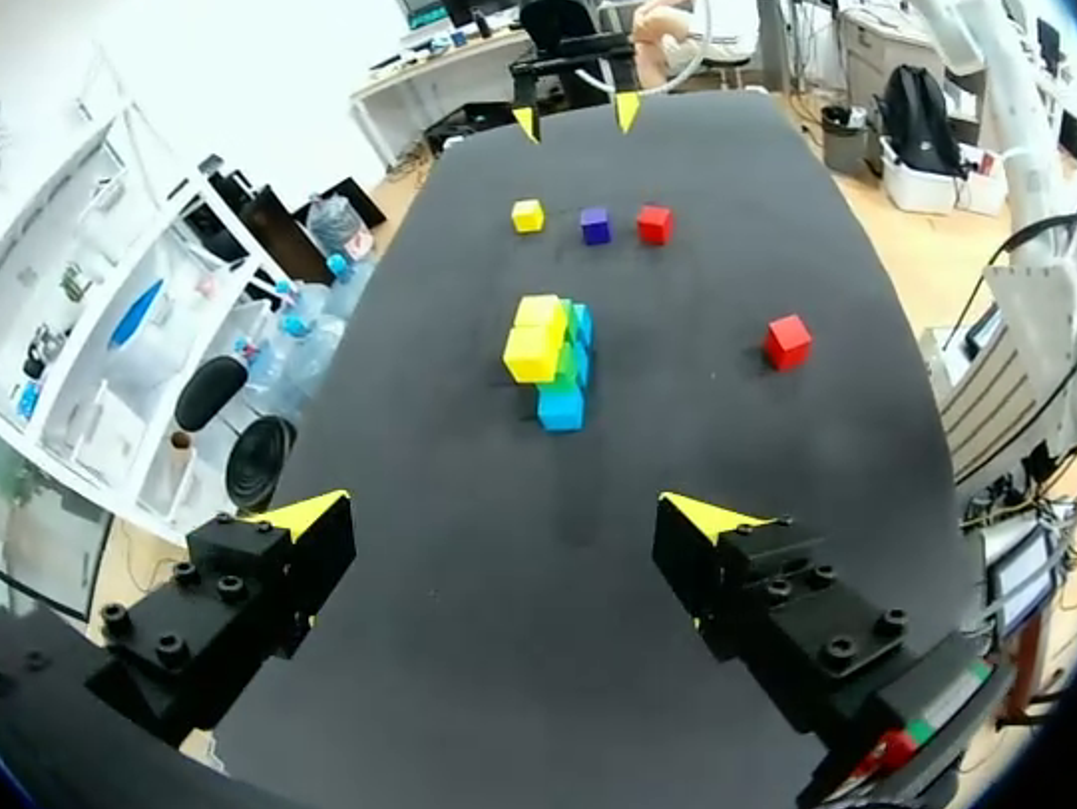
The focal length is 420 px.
Which way should the red cube at pixel column 789, row 341 slide to get farther from the centre of the photo, right or left? Return JSON. Answer: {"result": "right"}
Which word wrongly describes where the yellow cube at pixel column 532, row 347 is relative to the red cube at pixel column 789, row 341, left or right? Return JSON. Answer: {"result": "right"}
